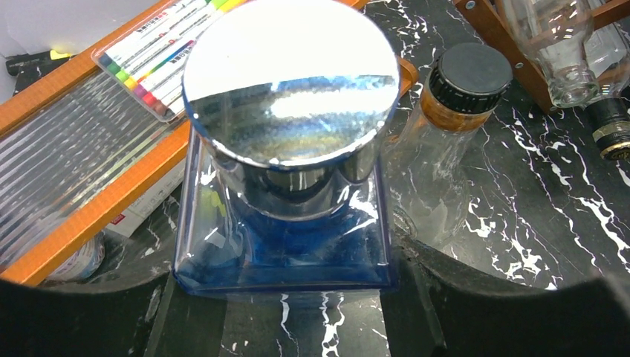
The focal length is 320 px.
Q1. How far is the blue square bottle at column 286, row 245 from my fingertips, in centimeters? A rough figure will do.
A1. about 7 cm

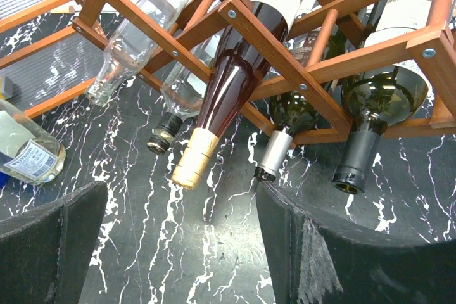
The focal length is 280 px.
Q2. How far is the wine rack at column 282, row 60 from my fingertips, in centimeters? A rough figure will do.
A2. about 18 cm

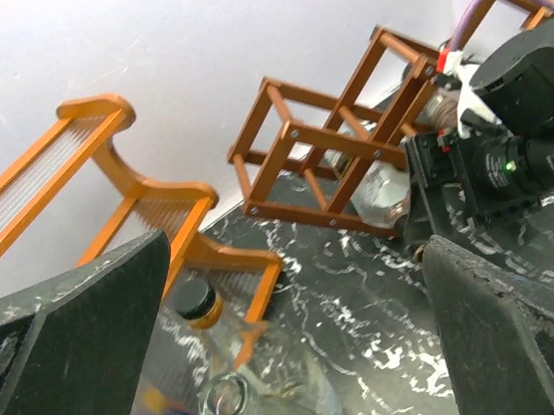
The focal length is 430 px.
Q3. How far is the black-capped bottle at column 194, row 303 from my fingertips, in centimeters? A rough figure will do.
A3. about 16 cm

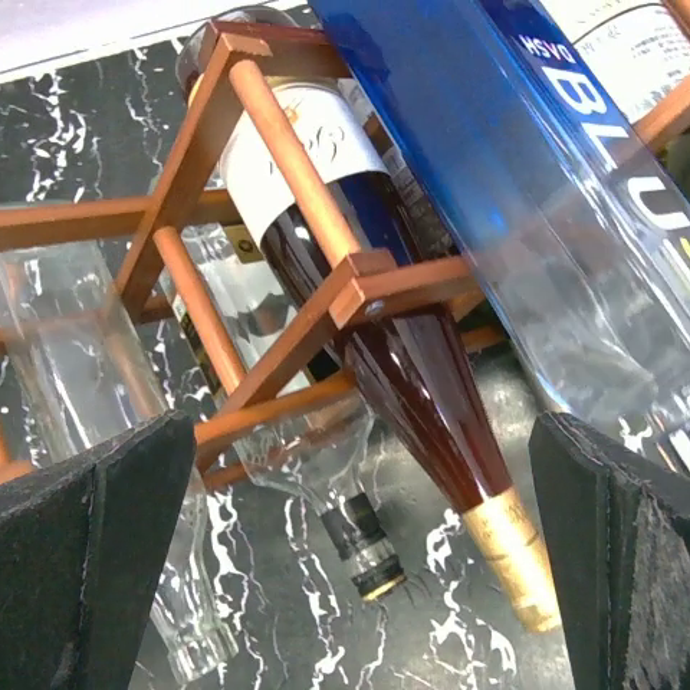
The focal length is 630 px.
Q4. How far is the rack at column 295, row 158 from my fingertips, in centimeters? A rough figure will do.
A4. about 12 cm

